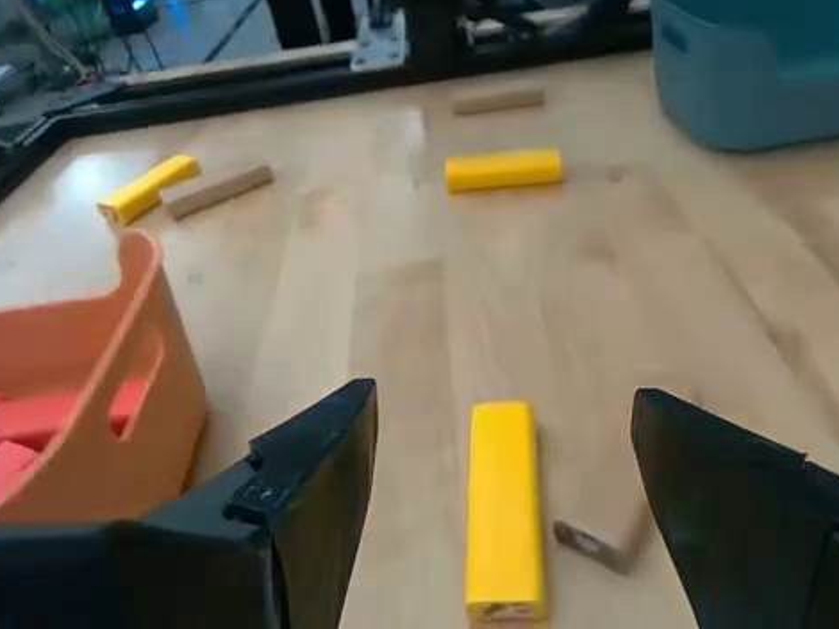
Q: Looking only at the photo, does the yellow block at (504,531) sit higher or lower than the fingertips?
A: lower
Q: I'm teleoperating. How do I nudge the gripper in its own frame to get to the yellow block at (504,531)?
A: 0.2 centimeters right, 7.4 centimeters down and 5.4 centimeters forward
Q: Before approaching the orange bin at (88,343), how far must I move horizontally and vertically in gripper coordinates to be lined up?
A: 18.1 centimeters left and 4.6 centimeters down
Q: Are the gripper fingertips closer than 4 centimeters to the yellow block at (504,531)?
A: no
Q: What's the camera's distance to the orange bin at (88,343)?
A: 25.8 centimeters
